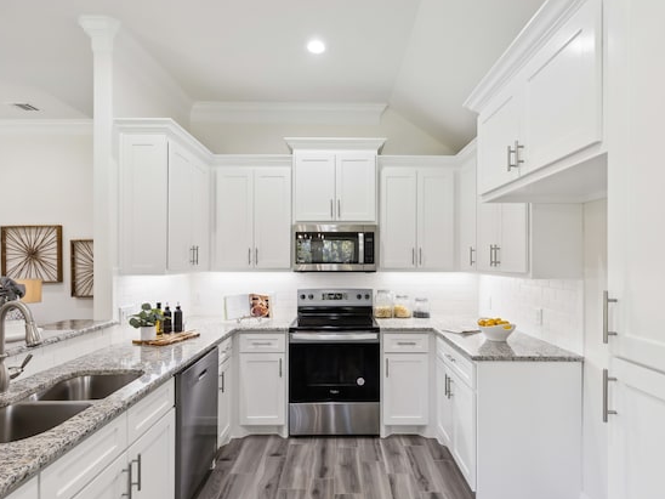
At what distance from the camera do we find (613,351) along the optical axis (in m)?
1.17

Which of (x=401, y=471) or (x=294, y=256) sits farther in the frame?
(x=294, y=256)

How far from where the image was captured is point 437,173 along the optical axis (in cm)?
353

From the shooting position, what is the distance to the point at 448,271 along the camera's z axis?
3529mm

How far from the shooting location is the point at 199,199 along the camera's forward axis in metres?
3.30

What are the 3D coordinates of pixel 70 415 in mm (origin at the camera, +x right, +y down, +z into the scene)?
(-1056, 672, 1565)

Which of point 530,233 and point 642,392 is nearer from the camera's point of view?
point 642,392

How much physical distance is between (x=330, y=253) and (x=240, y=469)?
1817 mm

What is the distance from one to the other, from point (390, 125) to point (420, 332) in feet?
6.97

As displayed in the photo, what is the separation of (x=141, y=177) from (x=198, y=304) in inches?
62.9

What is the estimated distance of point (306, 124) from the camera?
13.0 feet

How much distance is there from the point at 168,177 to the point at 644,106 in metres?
2.61

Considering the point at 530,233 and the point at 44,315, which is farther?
the point at 44,315

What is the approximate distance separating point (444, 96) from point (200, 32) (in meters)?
1.89

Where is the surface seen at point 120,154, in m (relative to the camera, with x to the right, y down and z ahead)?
(-1.41, -0.63, 2.57)

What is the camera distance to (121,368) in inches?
77.6

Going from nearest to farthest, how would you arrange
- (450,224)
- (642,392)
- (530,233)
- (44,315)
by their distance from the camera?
(642,392), (530,233), (450,224), (44,315)

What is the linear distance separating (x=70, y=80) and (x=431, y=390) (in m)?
4.06

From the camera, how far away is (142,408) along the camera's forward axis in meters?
1.69

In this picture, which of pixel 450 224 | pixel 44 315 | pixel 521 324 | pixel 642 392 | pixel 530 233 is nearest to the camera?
pixel 642 392

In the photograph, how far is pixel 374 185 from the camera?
3457 millimetres

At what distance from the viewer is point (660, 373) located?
0.99 metres

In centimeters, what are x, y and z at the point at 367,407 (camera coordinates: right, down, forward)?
(28, 129, 314)
